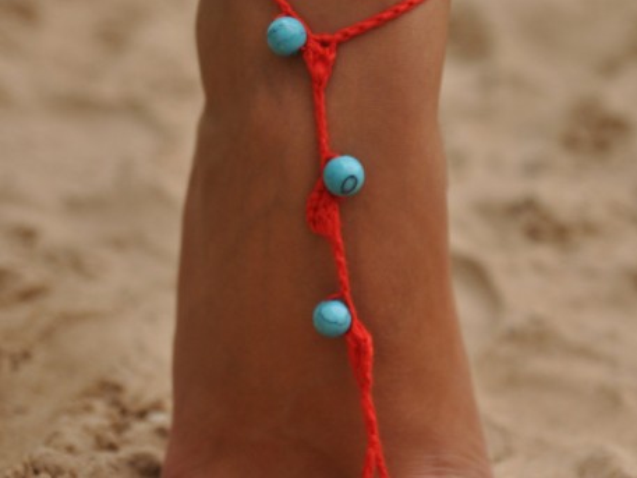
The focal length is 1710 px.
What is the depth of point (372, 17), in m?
0.417
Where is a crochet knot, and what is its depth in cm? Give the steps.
Pixel: (322, 211)
Opposite edges: (318, 180), (326, 237)
Apparent size = √((326 - 318)² + (237 - 180)²) = 58 px
Real size ≈ 1.4 cm
Depth = focal length · real size / apparent size = 1710 · 1.4 / 58 = 41.3 cm
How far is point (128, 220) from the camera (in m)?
0.569
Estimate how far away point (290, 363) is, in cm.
42.3
